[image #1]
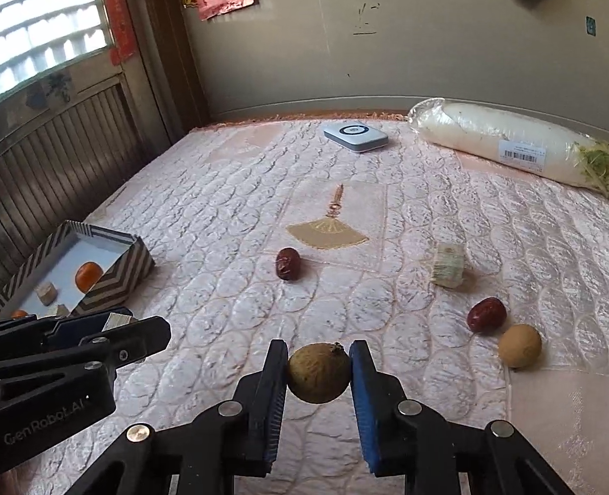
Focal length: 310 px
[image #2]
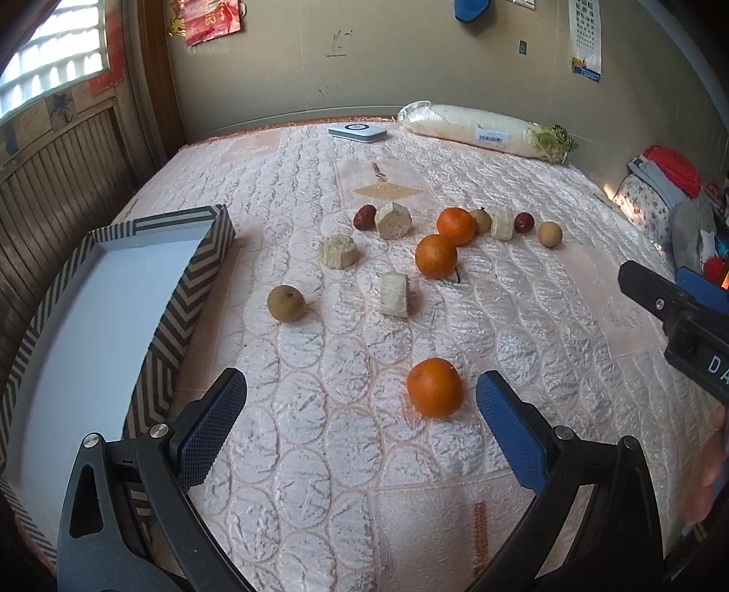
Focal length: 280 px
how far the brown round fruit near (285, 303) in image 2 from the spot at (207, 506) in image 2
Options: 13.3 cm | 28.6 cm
13.3 cm

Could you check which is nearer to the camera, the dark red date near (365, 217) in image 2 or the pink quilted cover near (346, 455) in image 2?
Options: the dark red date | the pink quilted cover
the pink quilted cover

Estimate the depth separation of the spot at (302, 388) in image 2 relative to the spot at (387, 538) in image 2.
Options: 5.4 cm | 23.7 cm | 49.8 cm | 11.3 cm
5.4 cm

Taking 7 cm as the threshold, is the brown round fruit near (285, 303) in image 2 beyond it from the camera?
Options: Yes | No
Yes

